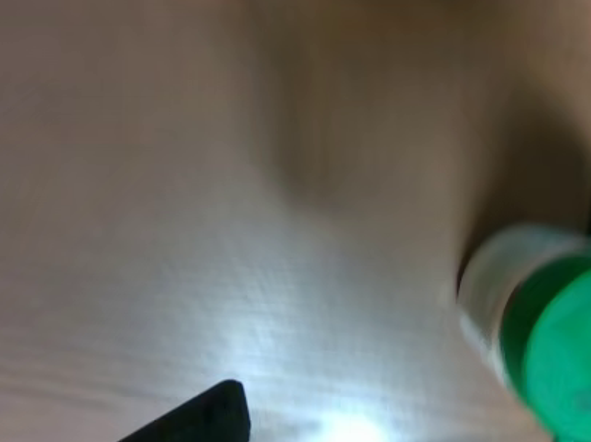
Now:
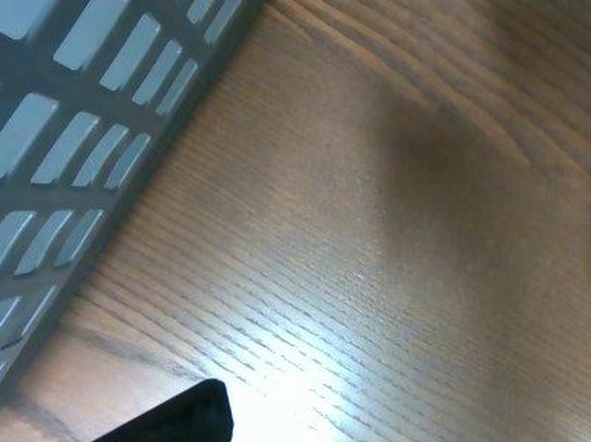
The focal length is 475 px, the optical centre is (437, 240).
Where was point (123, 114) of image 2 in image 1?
out of view
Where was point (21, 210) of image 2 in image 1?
out of view
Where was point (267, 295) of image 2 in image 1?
out of view
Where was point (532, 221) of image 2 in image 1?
[271, 71]
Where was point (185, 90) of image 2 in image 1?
out of view
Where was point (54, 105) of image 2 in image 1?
out of view
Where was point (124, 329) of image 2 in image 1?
out of view
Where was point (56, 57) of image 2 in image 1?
out of view
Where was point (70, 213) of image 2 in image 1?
out of view
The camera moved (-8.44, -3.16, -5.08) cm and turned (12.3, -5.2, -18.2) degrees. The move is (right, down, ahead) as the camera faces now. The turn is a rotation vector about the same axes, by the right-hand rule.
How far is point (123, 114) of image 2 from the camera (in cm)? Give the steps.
Match in image 1: out of view, so can't triangulate
Depth by eye ≈ 16.5 cm
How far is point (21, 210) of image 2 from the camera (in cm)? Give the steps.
Match in image 1: out of view, so can't triangulate
Depth by eye ≈ 14.7 cm
